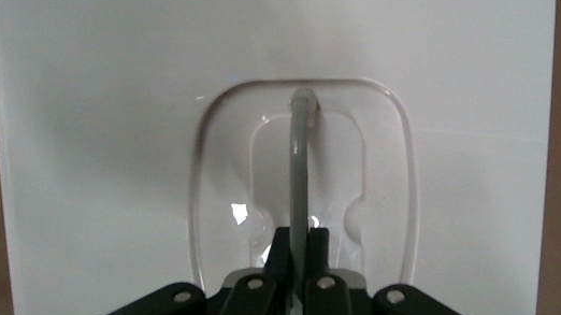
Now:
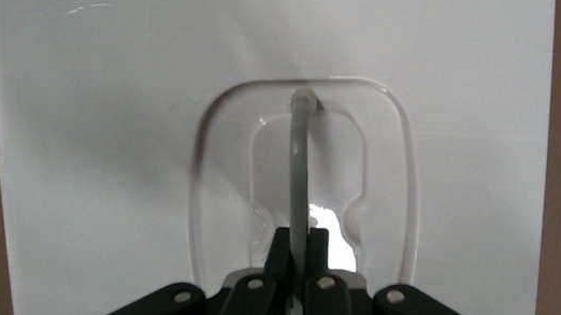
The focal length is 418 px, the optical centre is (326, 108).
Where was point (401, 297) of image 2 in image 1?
on the gripper
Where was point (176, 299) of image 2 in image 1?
on the gripper
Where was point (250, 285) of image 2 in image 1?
on the gripper
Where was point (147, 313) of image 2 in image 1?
on the gripper
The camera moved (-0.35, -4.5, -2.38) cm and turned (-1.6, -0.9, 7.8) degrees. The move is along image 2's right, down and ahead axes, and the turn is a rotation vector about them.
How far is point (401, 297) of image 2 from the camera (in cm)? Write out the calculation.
Match in image 1: it moves with the camera, so can't triangulate
Depth: about 11.0 cm
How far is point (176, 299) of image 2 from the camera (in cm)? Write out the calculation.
Match in image 1: it moves with the camera, so can't triangulate
Depth: about 11.0 cm
